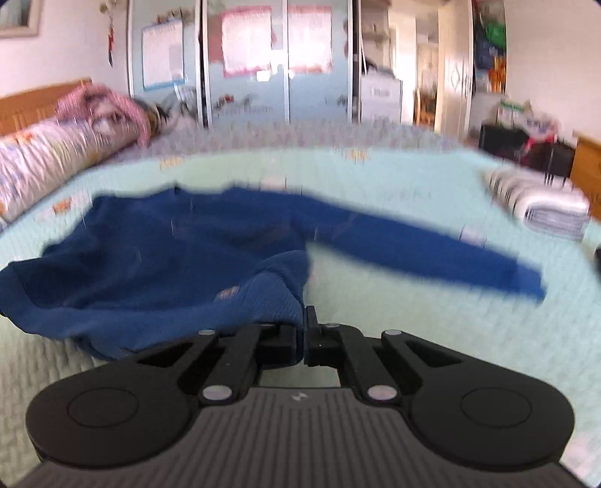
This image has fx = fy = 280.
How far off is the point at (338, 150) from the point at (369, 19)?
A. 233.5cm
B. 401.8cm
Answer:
A.
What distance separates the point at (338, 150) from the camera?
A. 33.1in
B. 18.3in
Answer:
A.
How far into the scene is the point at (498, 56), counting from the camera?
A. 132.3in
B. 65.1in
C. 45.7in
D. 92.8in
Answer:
B.
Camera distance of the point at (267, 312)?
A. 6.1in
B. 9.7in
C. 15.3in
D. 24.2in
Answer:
A.
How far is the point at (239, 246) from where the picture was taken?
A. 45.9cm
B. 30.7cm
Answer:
B.
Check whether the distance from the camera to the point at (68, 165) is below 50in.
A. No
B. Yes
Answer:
B.
